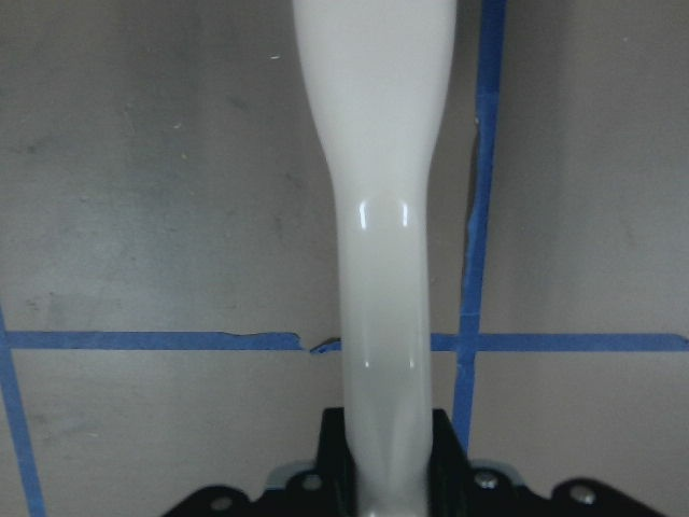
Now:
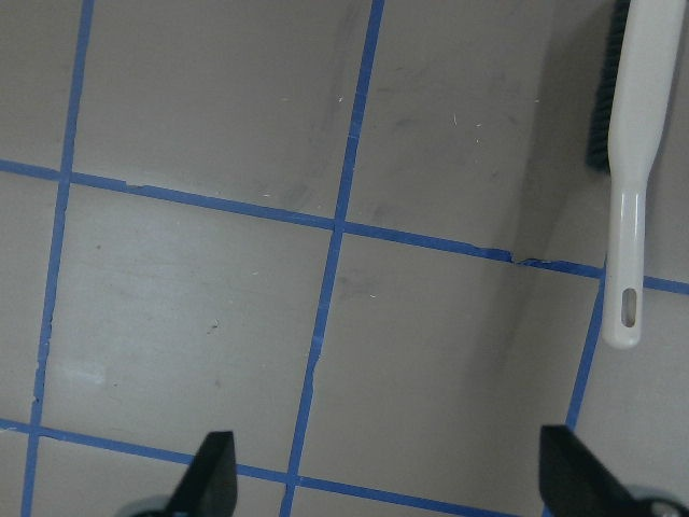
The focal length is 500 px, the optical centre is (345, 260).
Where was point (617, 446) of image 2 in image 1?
out of view
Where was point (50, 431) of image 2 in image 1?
out of view
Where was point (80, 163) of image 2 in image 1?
out of view
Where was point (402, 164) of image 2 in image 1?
[63, 221]
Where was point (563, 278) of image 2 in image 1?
hidden
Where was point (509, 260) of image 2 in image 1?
[296, 346]
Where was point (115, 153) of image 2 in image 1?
out of view
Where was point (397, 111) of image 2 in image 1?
[20, 128]
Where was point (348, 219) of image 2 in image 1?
[10, 327]
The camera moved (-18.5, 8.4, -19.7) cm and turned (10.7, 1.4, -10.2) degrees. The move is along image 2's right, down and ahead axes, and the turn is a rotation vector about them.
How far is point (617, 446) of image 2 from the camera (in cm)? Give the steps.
Same point in image 1: out of view, so can't triangulate
Depth by eye ≈ 45.3 cm
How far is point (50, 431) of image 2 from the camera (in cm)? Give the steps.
Same point in image 1: out of view, so can't triangulate
Depth by eye ≈ 46.8 cm
